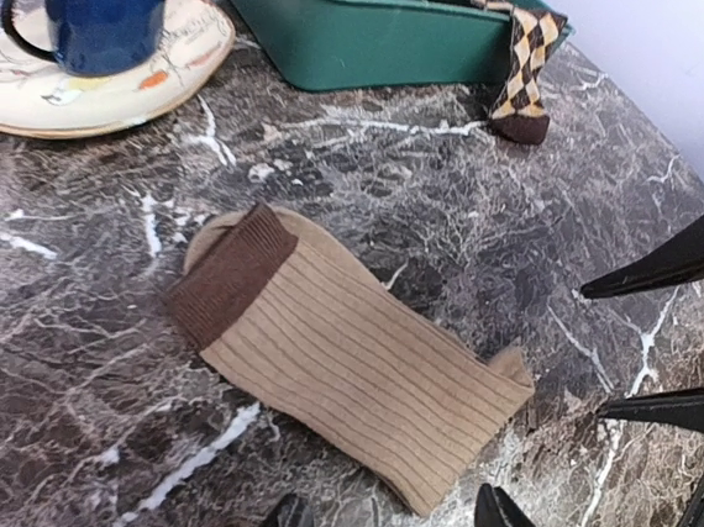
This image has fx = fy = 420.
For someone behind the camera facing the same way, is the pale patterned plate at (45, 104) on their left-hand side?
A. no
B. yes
B.
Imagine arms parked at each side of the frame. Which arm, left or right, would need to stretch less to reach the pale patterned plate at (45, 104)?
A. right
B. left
B.
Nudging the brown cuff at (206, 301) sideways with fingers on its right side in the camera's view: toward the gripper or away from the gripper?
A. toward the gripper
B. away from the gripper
B.
